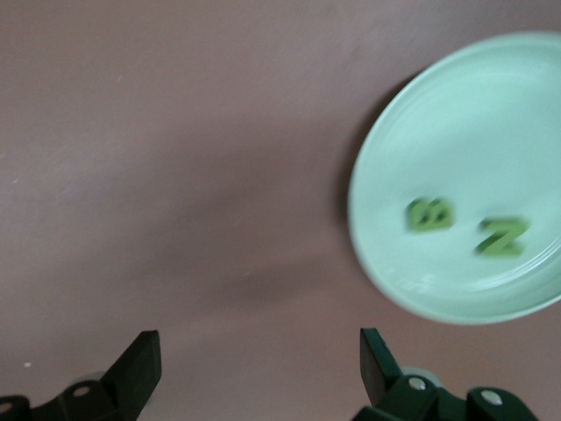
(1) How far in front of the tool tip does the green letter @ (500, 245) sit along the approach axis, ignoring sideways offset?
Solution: around 9.5 centimeters
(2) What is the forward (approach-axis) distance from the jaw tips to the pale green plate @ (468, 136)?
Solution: around 8.5 centimeters
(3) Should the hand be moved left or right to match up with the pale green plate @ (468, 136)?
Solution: right
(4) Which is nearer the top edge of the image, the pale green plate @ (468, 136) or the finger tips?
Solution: the pale green plate @ (468, 136)
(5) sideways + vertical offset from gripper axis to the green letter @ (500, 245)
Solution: 17.8 centimeters right; 2.3 centimeters up
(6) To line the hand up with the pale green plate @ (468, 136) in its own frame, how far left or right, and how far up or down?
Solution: 14.3 centimeters right; 10.4 centimeters up
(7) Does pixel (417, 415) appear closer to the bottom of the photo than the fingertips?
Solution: yes
